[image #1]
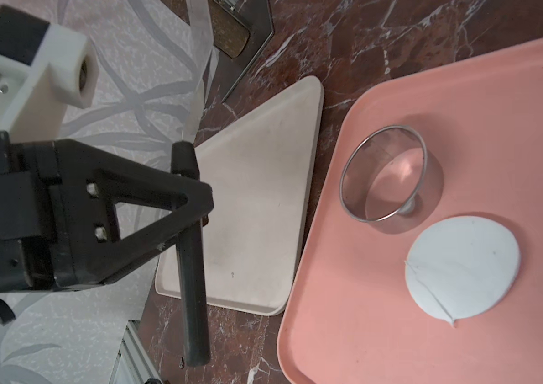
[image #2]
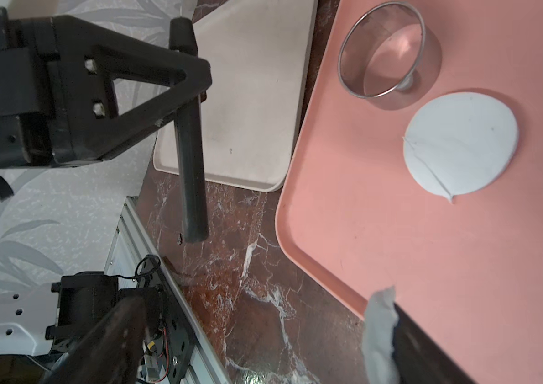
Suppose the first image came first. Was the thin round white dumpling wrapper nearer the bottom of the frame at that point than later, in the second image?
Yes.

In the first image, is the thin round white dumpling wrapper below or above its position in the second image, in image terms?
Below.

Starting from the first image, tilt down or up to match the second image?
Down.

